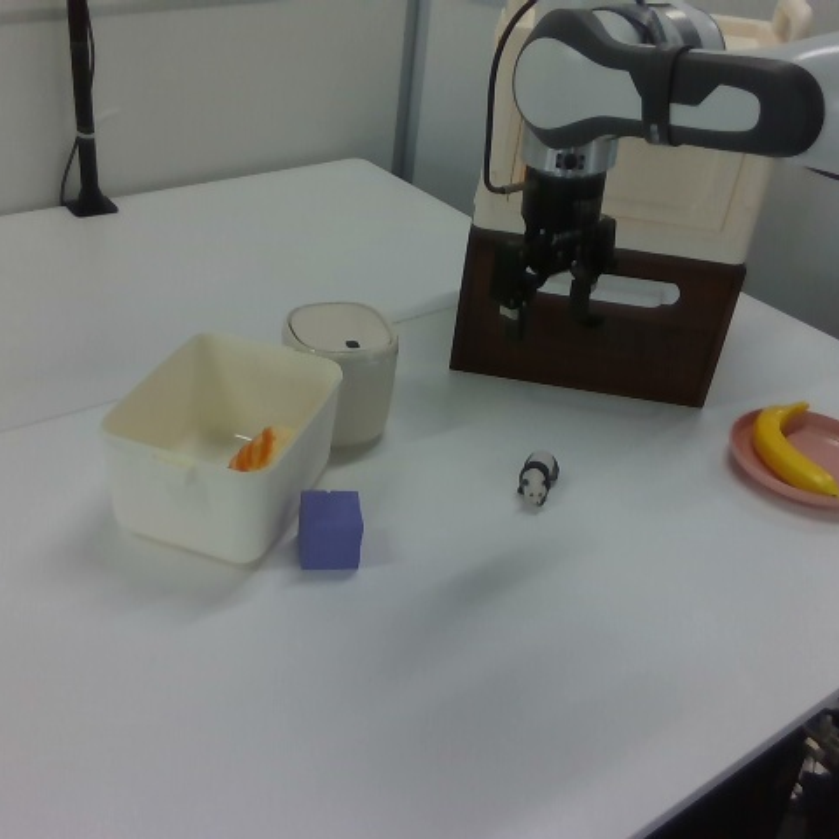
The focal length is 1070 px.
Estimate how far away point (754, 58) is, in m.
0.69
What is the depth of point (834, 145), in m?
0.68
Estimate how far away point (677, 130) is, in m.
0.73
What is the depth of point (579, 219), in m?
0.97
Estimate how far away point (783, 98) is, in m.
0.67
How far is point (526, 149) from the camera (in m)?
0.96
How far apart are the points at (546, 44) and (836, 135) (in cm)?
22.5
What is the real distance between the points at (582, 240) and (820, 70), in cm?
37.1
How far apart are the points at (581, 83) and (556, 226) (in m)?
0.21
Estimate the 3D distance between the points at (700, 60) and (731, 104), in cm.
3.9
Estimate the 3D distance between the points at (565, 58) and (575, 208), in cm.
20.4
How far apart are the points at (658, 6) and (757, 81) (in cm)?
19.0
